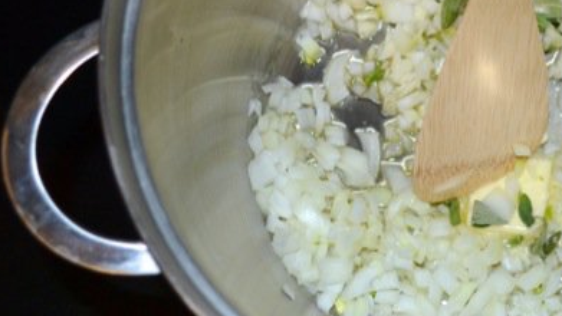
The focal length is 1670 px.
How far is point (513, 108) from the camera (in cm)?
70.8
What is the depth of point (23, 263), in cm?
68.4
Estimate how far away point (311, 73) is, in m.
0.768
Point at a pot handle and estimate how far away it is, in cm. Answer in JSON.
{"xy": [29, 170], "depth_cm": 59.7}
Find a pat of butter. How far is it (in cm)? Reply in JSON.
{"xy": [510, 193], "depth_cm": 71.8}
